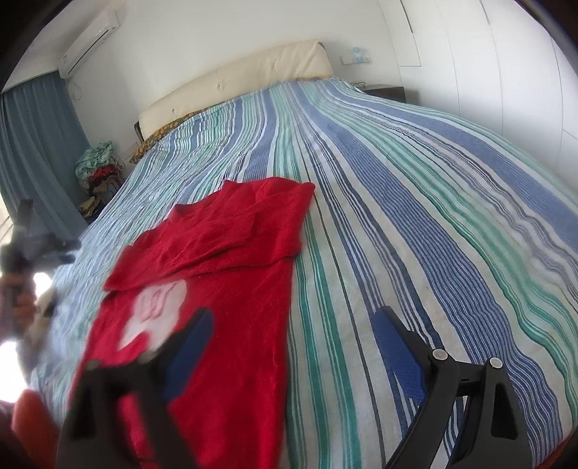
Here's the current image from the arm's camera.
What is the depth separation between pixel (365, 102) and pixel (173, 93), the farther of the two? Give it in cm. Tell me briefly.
by 58.4 cm

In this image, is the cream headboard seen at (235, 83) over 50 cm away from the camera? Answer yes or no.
yes

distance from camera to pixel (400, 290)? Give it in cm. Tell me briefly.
Around 16.6 cm.

